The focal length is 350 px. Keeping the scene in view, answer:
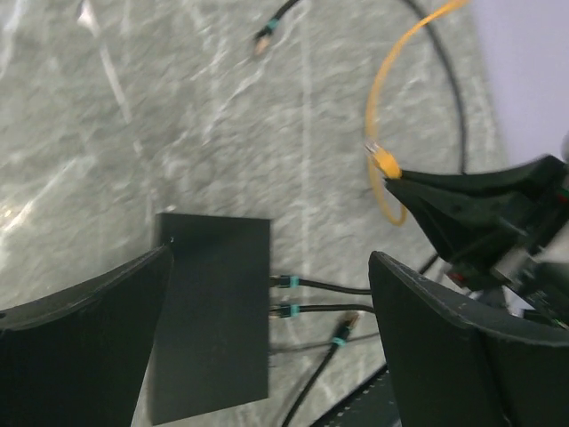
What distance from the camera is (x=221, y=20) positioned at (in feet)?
1.094

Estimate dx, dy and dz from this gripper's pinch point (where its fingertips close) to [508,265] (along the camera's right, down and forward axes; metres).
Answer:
(0.124, 0.008, 0.032)

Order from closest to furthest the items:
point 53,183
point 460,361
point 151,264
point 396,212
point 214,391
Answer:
point 460,361
point 151,264
point 53,183
point 214,391
point 396,212

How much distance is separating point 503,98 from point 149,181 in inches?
25.28

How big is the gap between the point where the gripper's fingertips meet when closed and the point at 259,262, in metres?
0.163

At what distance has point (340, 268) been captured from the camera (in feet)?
1.280

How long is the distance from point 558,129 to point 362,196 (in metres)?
0.423

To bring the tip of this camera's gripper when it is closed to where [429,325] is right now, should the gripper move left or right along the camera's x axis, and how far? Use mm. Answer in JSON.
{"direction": "right", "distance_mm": 43}

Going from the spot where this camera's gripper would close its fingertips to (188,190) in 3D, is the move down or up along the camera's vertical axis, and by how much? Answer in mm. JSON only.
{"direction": "up", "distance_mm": 40}

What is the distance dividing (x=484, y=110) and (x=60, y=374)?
676mm

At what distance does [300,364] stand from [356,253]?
138 millimetres

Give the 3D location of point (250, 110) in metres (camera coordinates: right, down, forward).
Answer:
(-0.033, -0.104, 0.343)

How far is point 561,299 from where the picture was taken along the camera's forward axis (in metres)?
0.186

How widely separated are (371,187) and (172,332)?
279 mm

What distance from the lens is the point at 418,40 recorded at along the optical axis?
1.640 feet

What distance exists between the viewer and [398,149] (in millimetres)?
458

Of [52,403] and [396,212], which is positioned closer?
[52,403]

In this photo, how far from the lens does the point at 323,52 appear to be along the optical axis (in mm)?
399

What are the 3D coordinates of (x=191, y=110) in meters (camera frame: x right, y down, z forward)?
(-0.082, -0.094, 0.311)

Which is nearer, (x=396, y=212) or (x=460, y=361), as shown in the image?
(x=460, y=361)

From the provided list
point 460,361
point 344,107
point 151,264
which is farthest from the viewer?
point 344,107

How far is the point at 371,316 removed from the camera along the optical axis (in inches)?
16.16

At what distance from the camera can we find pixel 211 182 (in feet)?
1.039

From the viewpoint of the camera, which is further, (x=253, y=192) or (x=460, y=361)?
(x=253, y=192)

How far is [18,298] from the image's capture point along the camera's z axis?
0.236 m

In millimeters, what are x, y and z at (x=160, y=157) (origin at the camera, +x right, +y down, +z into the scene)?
(-104, -50, 294)

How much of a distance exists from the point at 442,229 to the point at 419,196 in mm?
29
